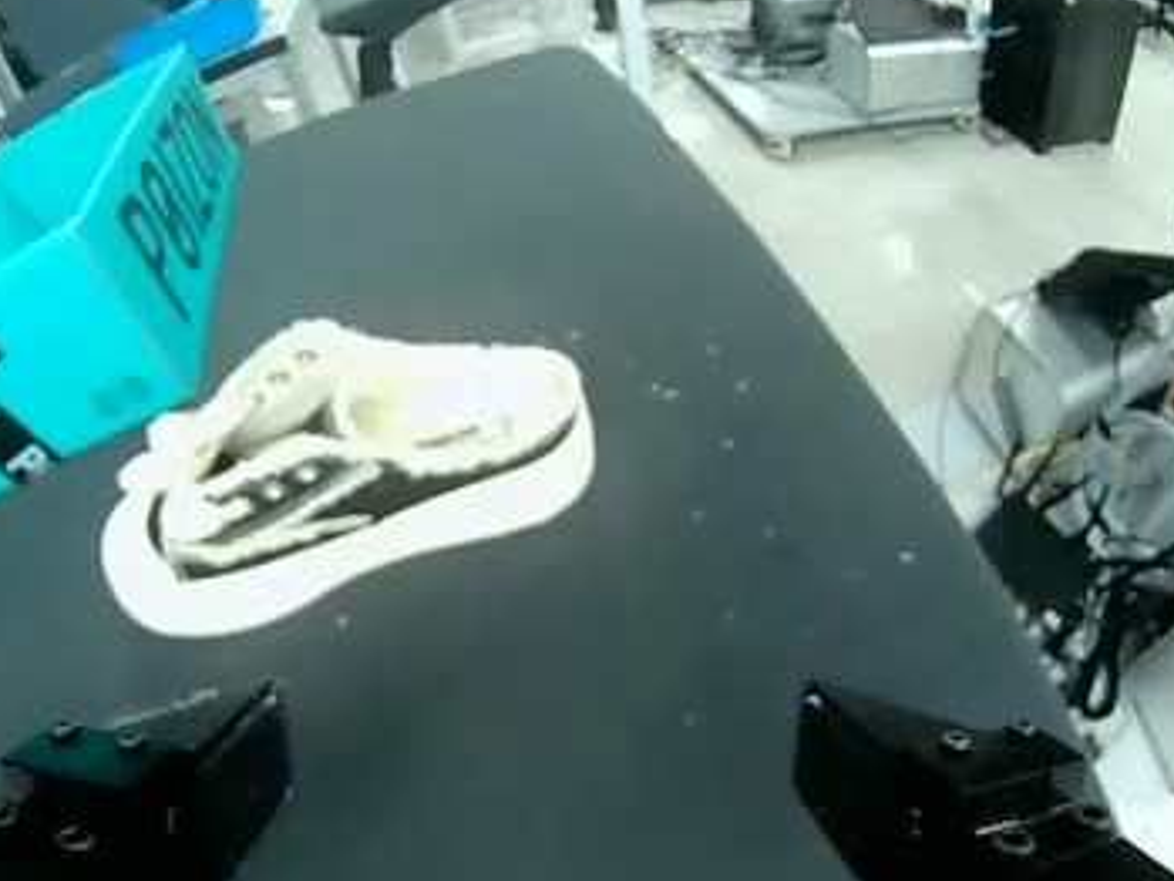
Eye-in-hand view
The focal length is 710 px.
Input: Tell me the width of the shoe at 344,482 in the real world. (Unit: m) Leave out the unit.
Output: 0.121
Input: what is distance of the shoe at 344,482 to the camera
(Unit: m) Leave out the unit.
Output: 0.274
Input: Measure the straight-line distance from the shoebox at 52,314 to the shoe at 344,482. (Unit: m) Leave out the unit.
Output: 0.261
